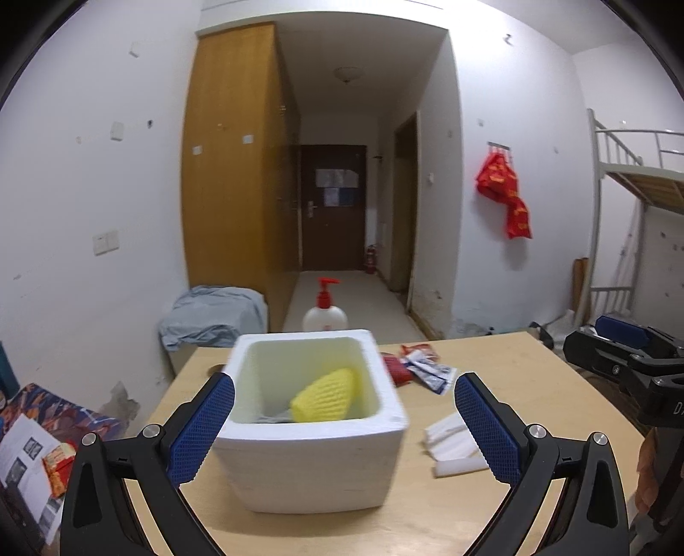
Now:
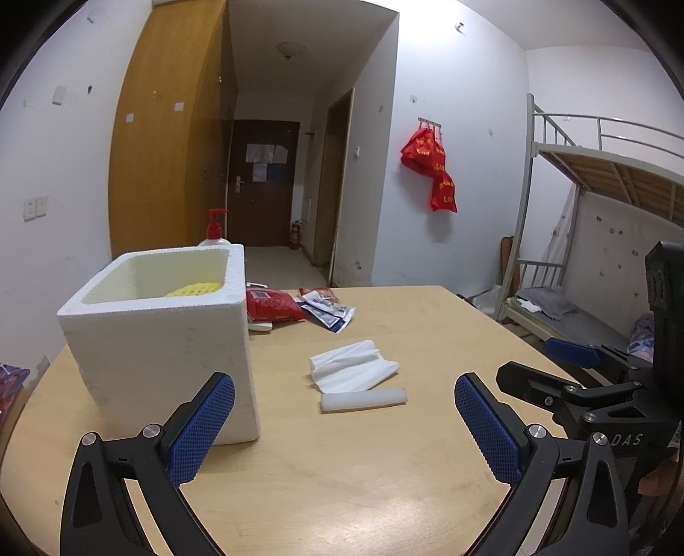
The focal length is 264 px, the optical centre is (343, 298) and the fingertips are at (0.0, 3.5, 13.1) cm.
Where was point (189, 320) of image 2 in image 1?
[358, 443]
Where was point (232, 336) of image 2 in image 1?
[392, 449]
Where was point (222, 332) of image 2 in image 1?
[385, 447]
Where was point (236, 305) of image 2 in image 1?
[400, 429]
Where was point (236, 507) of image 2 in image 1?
out of view
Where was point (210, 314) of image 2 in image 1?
[377, 438]
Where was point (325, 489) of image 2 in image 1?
[436, 542]
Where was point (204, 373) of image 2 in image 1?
[362, 473]
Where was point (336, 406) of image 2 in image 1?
[447, 471]
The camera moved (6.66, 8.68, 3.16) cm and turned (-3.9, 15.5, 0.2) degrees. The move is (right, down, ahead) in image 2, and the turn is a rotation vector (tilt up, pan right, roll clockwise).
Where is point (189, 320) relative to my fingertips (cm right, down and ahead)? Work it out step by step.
Same point in image 1: (358, 443)
Lens distortion: too large to triangulate
Depth by eye ≈ 15.9 cm
Right of the camera ≈ -10.6 cm
Down from the camera ≈ 1.6 cm
From the fingertips = (right, down, depth) - fingertips = (-10.6, 1.6, 15.9) - (0.0, 3.5, 13.1) = (-10.6, -1.9, 2.8) cm
Between the fingers? no
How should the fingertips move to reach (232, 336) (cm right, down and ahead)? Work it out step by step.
Same point in image 1: (392, 449)
Lens distortion: too large to triangulate
Depth by eye ≈ 17.6 cm
Right of the camera ≈ -7.9 cm
Down from the camera ≈ 2.7 cm
From the fingertips = (right, down, depth) - fingertips = (-7.9, 2.7, 17.6) - (0.0, 3.5, 13.1) = (-7.9, -0.8, 4.5) cm
Between the fingers? no
